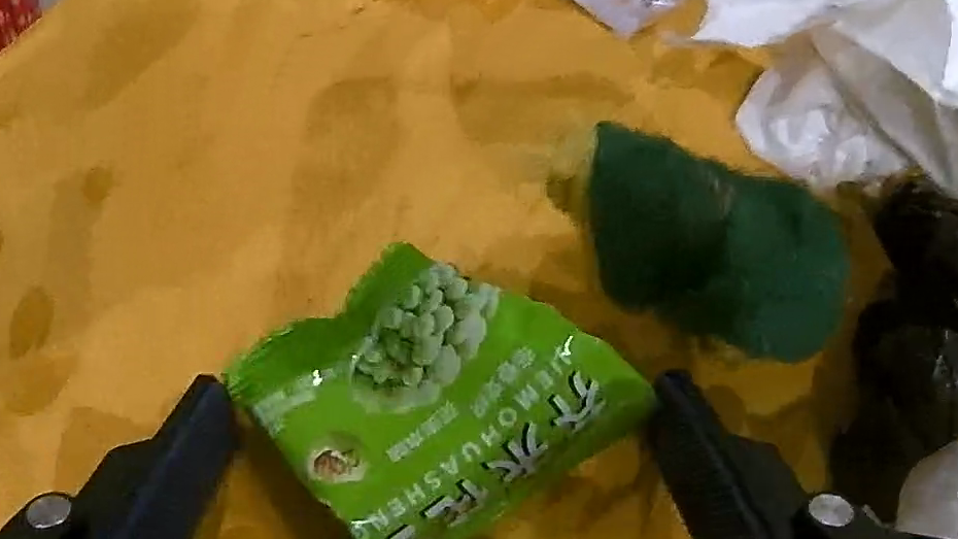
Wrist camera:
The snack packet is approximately 5 cm in width.
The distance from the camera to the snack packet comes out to 10 cm.
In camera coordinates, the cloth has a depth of 11 cm.
